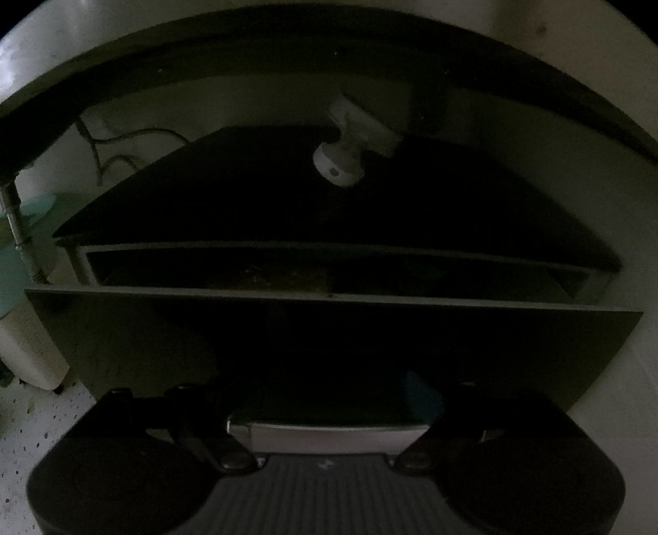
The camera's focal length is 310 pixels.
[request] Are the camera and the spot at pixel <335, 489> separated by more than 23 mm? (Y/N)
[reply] Y
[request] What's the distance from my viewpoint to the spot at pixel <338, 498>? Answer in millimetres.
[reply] 46
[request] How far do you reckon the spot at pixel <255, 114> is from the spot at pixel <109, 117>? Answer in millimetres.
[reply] 310
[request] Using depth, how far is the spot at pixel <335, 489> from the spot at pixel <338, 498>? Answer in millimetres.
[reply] 2
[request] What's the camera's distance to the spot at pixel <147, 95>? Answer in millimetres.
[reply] 391
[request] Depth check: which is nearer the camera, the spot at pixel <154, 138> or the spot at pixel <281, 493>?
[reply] spot at pixel <281, 493>
